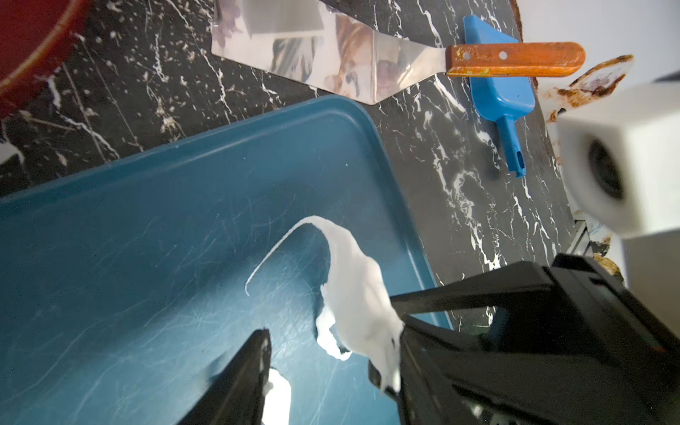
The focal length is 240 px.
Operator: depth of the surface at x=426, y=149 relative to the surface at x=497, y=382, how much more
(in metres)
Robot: 0.160 m
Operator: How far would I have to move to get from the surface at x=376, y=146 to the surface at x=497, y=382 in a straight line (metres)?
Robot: 0.160 m
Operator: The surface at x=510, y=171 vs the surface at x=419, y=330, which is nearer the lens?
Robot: The surface at x=419, y=330
